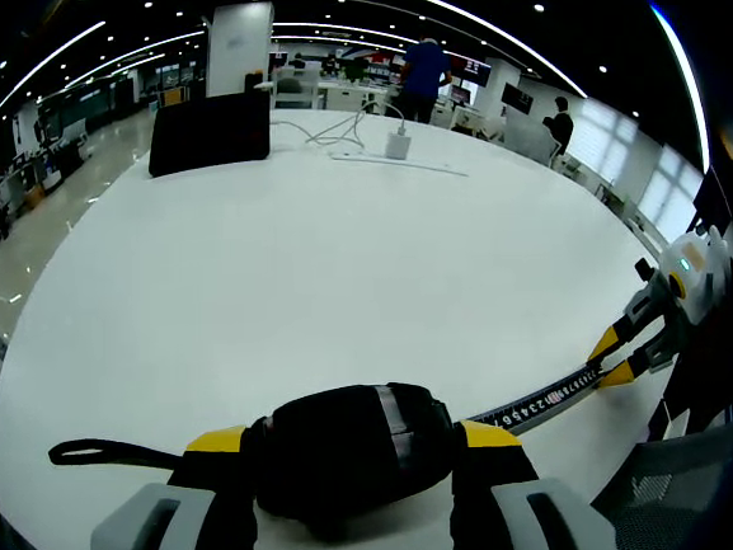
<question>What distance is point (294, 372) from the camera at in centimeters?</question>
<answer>approx. 16.4 cm</answer>
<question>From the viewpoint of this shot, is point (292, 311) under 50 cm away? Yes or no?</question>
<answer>yes</answer>
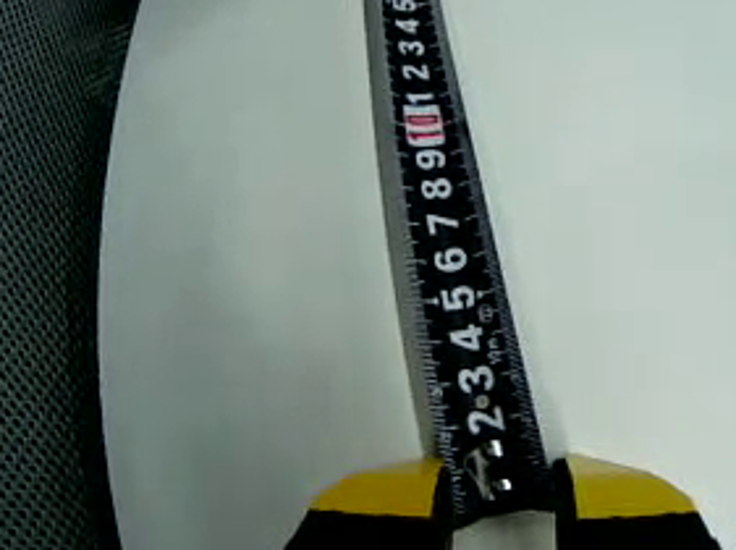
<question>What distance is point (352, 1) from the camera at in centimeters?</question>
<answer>approx. 18.5 cm</answer>
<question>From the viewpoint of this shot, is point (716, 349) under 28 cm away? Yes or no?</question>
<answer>yes</answer>
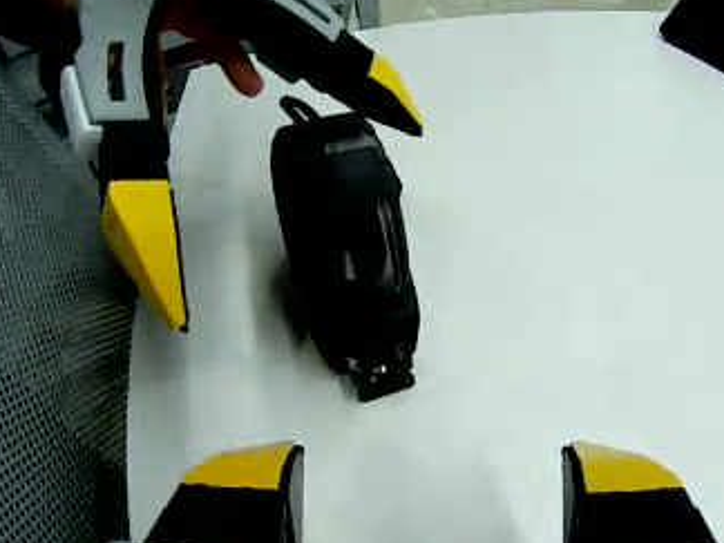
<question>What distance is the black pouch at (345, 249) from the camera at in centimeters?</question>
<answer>approx. 16.9 cm</answer>
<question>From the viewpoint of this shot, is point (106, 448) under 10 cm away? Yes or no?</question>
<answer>no</answer>
